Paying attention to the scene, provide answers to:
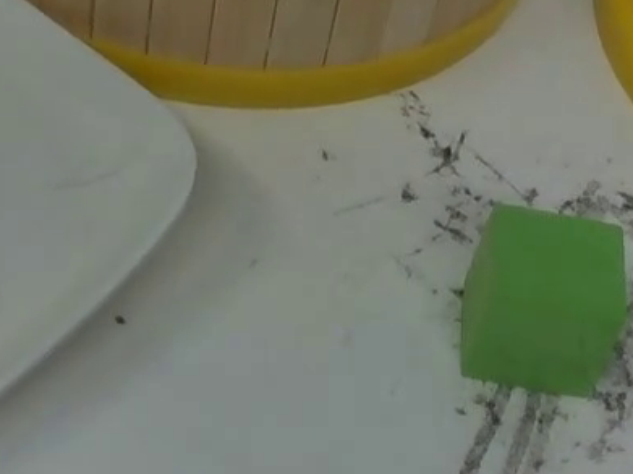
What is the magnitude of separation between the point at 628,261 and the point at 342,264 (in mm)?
85

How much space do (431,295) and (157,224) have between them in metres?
0.082

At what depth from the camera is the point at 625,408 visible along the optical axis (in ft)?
1.302

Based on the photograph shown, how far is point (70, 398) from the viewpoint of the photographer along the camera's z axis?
370mm

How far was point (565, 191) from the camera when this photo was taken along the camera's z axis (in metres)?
0.448

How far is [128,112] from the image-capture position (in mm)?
410

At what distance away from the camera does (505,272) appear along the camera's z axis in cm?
37.6

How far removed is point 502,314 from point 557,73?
13.2 centimetres

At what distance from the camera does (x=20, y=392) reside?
368 millimetres

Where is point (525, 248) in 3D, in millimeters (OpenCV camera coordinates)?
(53, 3, 382)

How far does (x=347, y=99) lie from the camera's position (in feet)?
1.501

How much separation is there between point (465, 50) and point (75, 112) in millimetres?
133

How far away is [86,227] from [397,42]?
0.385 feet

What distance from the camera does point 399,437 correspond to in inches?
14.89

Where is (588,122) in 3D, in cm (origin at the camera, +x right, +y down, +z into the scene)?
(8.5, -3.6, 47.0)

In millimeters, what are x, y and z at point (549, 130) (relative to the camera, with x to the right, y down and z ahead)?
(72, -33, 465)

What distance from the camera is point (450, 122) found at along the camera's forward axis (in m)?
0.461

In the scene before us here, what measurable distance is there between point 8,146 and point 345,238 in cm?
10.0
